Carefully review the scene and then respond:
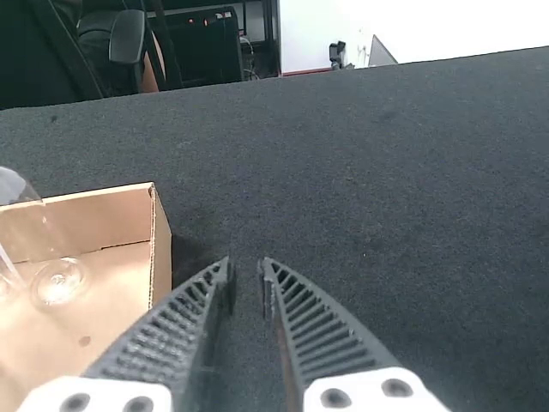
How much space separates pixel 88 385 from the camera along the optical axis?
76 mm

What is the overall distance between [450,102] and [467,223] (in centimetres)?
13.8

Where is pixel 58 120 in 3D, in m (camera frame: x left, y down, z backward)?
(0.209, -0.081, -0.387)

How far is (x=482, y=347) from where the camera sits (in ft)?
0.68

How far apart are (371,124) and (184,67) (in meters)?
1.25

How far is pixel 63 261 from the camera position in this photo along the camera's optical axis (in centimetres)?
26.0

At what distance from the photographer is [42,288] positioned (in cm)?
25.7

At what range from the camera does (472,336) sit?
210mm

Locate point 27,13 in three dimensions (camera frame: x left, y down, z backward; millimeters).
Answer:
(399, -311, -640)

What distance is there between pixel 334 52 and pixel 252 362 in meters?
1.59

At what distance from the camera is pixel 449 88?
0.36 meters

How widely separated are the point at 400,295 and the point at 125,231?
0.18 meters

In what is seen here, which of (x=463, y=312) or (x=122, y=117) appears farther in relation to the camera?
(x=122, y=117)

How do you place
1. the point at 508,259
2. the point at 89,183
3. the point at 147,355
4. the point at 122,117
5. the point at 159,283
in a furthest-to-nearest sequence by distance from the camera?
the point at 122,117
the point at 89,183
the point at 508,259
the point at 159,283
the point at 147,355

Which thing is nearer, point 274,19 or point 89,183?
point 89,183

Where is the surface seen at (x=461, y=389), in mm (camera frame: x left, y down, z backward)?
(-95, 93, -194)

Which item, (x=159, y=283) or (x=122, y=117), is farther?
(x=122, y=117)

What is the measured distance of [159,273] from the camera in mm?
202

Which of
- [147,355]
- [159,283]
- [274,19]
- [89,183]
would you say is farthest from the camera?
[274,19]

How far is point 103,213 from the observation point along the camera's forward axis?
0.26 m

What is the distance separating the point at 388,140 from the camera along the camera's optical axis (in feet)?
1.05

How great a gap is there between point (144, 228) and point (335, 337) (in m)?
0.20

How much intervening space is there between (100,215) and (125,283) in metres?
0.05
